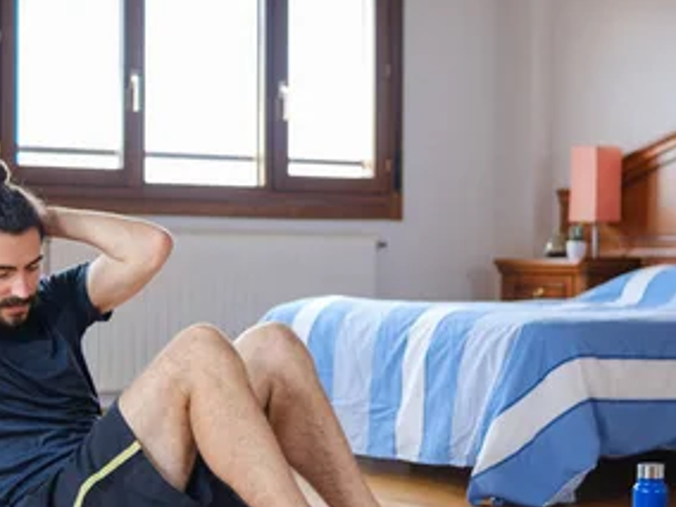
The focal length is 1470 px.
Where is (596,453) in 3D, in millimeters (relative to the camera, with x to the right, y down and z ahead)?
(650, 504, 3709)

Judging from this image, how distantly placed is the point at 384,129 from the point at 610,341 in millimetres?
2723

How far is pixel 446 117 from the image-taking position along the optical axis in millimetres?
6599

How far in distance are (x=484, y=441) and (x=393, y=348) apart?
511mm

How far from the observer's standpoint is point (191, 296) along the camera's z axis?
5698 mm

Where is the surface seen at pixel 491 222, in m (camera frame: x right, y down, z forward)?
(0.70, -0.14, 6.76)

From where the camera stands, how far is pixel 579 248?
6.01 m

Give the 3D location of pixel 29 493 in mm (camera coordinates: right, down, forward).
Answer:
(-528, 412, 2501)

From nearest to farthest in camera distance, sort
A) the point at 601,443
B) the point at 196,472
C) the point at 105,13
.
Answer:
the point at 196,472
the point at 601,443
the point at 105,13

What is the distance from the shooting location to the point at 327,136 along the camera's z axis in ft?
20.6

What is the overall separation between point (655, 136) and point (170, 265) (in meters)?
2.06

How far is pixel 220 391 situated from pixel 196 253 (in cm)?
336

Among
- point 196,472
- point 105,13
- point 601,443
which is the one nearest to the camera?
point 196,472

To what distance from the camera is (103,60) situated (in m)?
5.69

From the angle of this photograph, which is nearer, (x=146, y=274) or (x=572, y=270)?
(x=146, y=274)

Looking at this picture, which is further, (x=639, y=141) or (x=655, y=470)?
(x=639, y=141)

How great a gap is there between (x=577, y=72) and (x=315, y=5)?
119 centimetres

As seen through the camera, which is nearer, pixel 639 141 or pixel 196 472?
pixel 196 472

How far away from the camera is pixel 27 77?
551 cm

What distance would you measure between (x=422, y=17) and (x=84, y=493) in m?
4.41

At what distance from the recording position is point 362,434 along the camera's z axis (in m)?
4.21

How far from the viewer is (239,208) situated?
5.95 m

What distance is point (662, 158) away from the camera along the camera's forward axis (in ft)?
19.5
